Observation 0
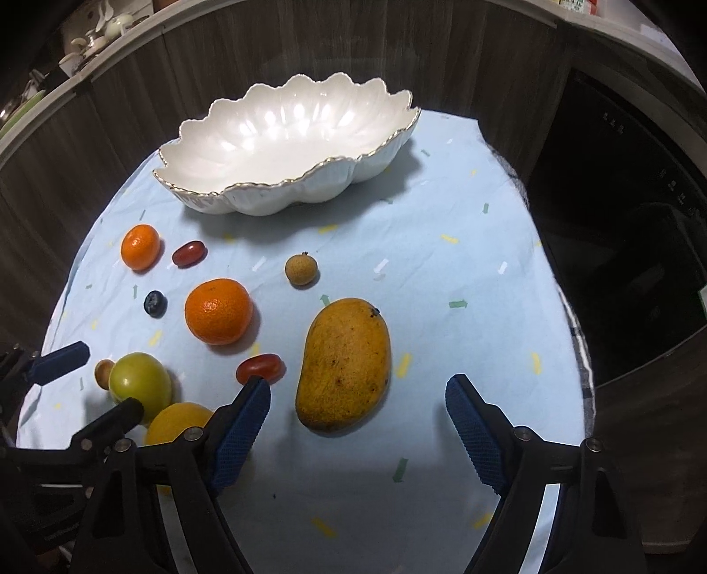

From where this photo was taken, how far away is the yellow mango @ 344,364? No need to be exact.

13 cm

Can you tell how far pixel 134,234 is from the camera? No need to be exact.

19 cm

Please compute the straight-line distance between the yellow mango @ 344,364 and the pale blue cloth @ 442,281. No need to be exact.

10 cm

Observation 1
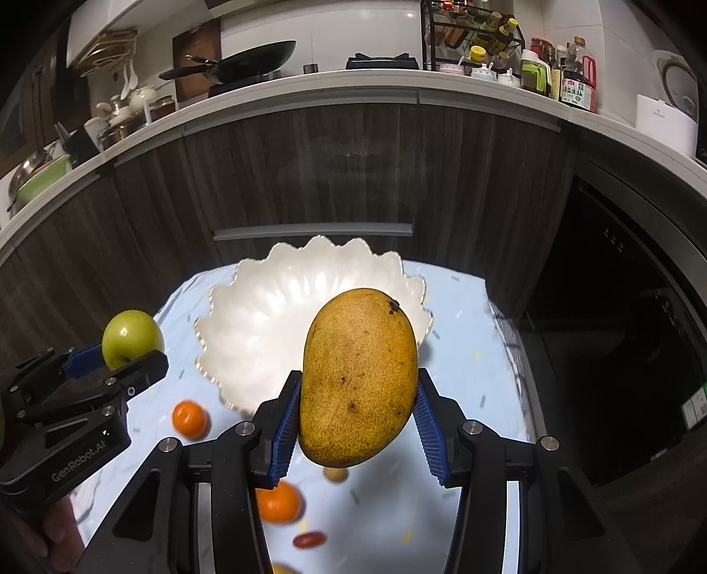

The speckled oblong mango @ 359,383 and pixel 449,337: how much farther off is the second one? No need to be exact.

25 cm

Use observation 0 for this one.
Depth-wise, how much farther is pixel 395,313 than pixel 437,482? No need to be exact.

5 cm

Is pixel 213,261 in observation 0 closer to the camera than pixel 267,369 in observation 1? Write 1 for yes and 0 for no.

1

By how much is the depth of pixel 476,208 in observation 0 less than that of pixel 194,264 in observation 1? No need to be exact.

59 cm

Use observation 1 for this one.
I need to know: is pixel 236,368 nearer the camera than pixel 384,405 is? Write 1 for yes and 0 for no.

0

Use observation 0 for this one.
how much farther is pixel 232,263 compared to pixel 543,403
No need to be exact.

7 cm

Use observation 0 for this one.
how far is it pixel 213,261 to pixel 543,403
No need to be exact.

28 cm

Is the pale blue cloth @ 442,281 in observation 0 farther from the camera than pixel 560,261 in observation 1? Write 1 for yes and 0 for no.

0

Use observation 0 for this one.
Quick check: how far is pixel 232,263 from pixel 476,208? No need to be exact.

22 cm

